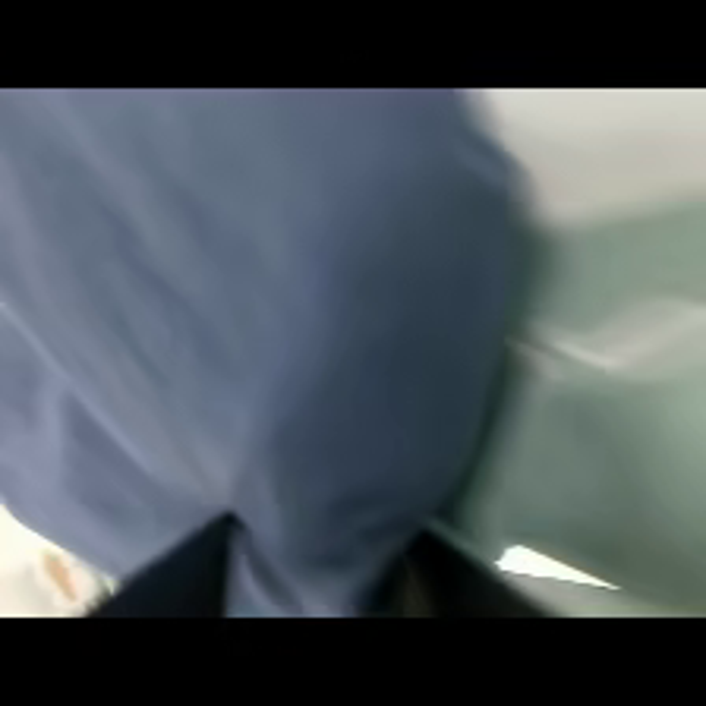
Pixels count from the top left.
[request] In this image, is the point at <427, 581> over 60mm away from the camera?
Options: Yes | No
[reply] Yes
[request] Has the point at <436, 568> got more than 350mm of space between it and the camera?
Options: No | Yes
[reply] No
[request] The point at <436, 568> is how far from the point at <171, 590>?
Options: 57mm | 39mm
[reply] 57mm
